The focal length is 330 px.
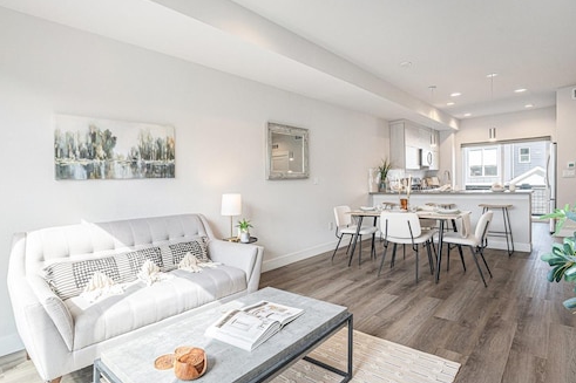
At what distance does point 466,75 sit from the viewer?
214 inches

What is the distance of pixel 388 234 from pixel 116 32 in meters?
3.73

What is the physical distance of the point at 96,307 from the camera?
197 cm

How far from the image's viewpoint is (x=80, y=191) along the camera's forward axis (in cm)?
267

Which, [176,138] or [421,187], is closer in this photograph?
[176,138]

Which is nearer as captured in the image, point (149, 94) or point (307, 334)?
point (307, 334)

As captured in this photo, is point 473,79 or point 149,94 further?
point 473,79

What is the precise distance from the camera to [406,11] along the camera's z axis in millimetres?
3304

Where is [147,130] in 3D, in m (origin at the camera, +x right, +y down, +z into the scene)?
(-1.39, -0.60, 3.11)

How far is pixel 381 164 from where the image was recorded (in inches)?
292

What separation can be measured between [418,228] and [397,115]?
354 cm

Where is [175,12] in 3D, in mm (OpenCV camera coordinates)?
(-883, -1394, 2480)

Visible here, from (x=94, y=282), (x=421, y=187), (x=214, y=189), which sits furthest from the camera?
(x=421, y=187)

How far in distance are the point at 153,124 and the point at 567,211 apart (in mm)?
3104

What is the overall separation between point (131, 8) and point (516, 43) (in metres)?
4.40

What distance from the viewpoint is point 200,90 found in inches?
143

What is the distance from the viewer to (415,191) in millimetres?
6753

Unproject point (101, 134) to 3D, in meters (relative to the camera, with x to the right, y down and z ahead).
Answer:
(-1.67, -0.51, 2.78)

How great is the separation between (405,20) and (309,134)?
7.06 feet

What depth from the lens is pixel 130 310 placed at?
6.70 ft

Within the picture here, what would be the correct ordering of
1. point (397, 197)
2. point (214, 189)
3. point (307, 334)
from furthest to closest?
point (397, 197)
point (214, 189)
point (307, 334)

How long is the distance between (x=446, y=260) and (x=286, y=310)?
4039mm

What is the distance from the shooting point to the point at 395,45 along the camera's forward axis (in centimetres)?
412
